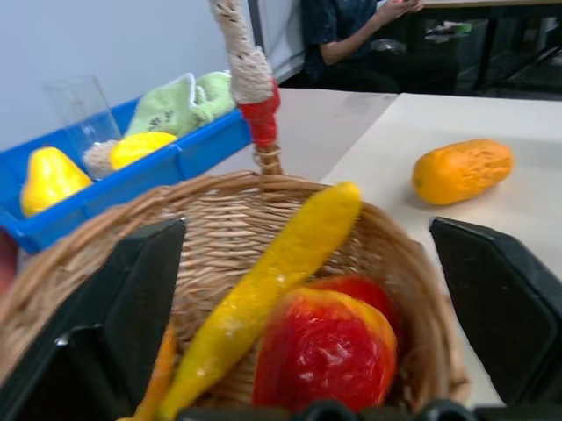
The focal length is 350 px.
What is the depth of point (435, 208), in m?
0.34
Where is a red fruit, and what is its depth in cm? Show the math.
Location: (328, 346)
Edges: (261, 344), (396, 362)
Size in the image = sqrt((396 - 261)^2 + (362 - 344)^2) = 136 px
Actual size: about 5.3 cm
Depth = focal length * actual size / size in the image = 350 * 5.3 / 136 = 13.6 cm
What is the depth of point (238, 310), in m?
0.20
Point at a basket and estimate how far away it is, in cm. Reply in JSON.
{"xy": [234, 212], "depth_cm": 23.2}
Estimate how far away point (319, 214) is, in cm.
18.5
